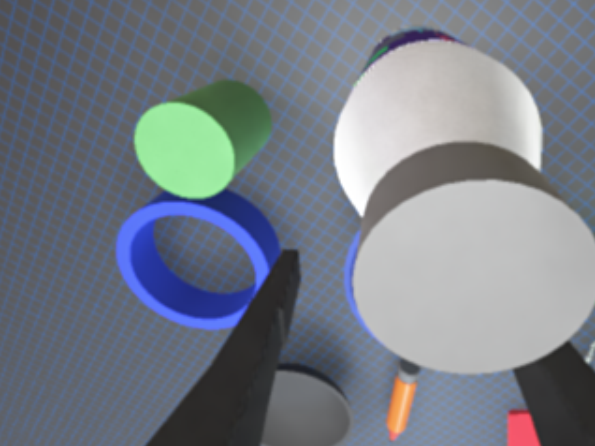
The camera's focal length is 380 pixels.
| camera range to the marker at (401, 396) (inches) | 11 |
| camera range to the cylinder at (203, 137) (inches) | 6 |
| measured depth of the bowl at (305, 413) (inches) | 13 |
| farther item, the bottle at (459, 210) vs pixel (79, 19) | pixel (79, 19) |
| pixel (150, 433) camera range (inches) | 15 |
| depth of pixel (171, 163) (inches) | 7 |
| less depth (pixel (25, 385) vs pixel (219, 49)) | pixel (219, 49) |
